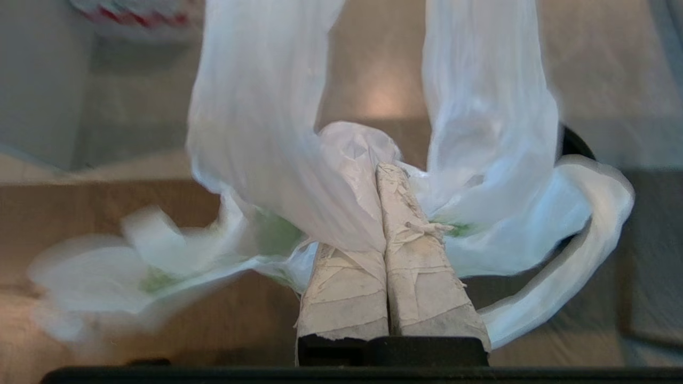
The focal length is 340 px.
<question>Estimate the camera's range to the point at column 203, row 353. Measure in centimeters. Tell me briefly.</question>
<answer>Depth: 69 cm.</answer>
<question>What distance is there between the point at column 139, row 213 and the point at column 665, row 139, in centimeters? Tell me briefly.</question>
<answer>About 130 cm.</answer>
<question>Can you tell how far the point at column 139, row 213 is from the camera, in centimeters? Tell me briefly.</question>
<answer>About 77 cm from the camera.</answer>
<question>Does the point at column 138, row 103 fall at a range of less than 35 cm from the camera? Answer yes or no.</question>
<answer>No.</answer>
